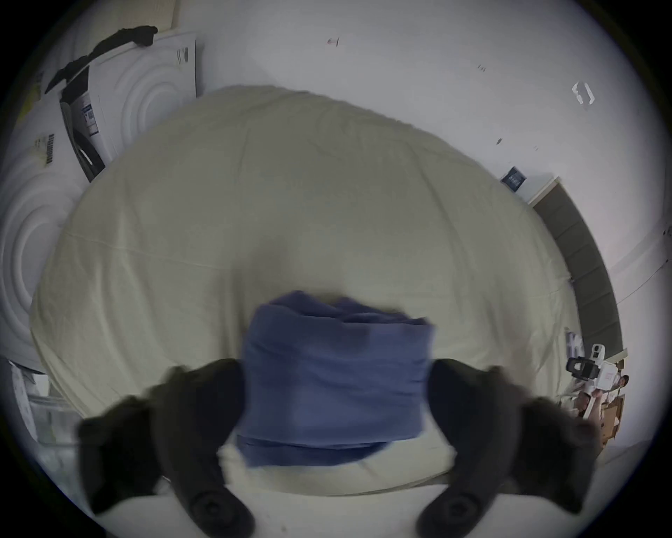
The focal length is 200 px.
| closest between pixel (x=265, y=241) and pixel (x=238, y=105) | Pixel (x=265, y=241) |
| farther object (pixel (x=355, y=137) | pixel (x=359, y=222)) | Pixel (x=355, y=137) |
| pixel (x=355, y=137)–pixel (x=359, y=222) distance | 0.365 m |
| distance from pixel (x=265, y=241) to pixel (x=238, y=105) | 0.546 m |
